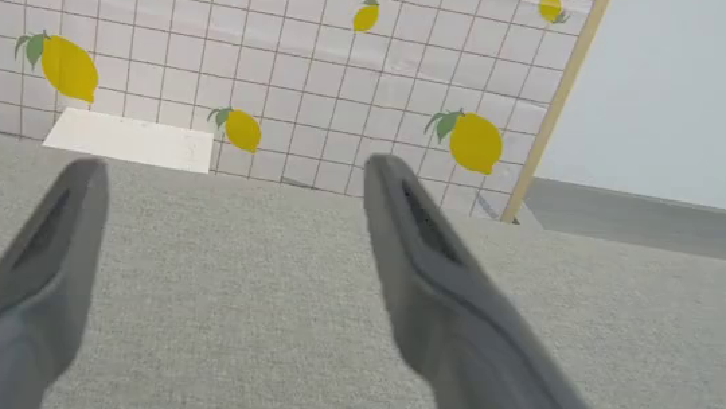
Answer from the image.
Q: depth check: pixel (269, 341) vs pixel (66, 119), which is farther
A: pixel (66, 119)
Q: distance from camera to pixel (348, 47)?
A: about 36.0 inches
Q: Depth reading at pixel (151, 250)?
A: about 13.3 inches
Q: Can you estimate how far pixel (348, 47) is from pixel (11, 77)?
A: about 19.1 inches
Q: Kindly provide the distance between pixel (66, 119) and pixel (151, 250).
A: about 24.9 inches
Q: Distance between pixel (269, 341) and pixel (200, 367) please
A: about 1.5 inches
